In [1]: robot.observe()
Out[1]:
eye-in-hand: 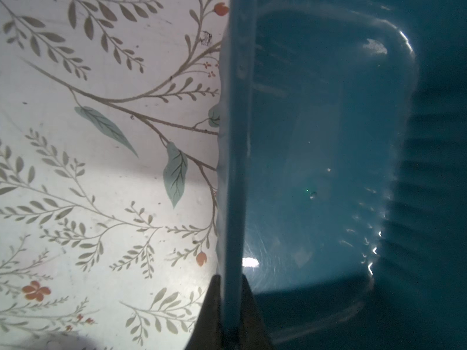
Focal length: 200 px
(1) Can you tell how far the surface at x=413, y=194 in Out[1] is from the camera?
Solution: 15.8 centimeters
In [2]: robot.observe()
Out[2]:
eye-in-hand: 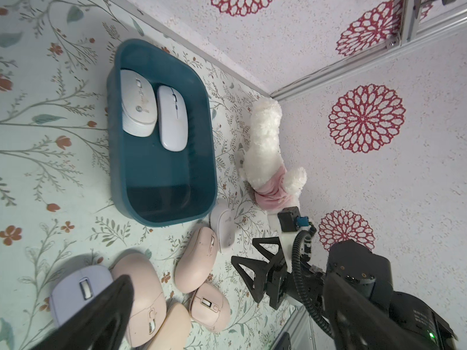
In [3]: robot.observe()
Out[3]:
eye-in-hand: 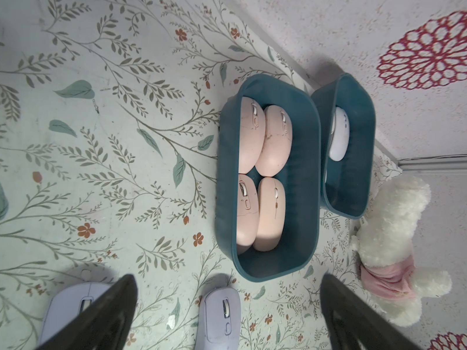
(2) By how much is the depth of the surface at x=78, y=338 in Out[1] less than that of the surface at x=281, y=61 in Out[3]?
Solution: 22.6 centimeters
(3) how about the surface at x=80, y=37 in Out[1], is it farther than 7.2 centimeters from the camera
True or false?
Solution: true
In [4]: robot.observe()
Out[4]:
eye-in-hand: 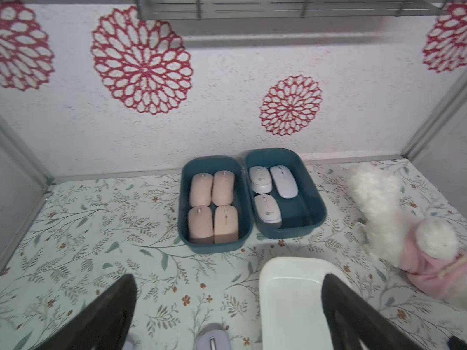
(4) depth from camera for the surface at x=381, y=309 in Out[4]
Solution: 37.7 centimeters
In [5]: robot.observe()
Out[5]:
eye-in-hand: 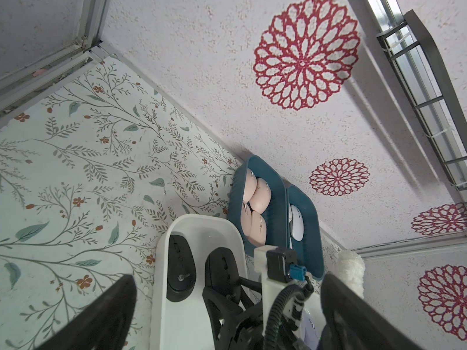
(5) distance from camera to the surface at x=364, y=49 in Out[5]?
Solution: 38.8 centimeters
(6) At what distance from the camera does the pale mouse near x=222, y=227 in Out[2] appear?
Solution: 40.5 centimeters
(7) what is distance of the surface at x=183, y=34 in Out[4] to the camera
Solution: 39.6 centimeters
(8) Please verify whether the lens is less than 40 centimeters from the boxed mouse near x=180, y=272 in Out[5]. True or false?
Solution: true
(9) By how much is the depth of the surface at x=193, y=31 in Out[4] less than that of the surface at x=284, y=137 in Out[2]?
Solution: 41.1 centimeters
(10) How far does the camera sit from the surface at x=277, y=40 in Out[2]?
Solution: 51.9 centimeters
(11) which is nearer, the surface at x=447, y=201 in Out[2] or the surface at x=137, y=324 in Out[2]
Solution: the surface at x=137, y=324 in Out[2]
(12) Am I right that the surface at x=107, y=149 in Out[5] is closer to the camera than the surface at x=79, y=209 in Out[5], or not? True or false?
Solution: false
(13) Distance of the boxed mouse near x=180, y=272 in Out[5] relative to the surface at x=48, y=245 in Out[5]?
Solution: 17.8 centimeters
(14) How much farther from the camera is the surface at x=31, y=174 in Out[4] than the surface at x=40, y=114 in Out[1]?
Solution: 45.2 centimeters
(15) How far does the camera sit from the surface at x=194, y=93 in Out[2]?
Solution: 37.2 centimeters
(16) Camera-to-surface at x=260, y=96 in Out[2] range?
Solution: 66.0 centimeters
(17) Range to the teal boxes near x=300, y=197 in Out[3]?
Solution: 33.0 centimeters
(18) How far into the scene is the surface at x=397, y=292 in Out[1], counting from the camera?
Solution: 17.2 centimeters
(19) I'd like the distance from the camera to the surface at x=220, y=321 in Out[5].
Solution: 25.7 centimeters
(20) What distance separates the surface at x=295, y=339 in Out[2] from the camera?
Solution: 59.3 centimeters
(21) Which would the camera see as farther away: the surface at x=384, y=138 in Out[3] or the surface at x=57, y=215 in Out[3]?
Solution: the surface at x=384, y=138 in Out[3]
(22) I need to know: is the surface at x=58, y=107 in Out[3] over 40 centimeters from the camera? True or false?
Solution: false
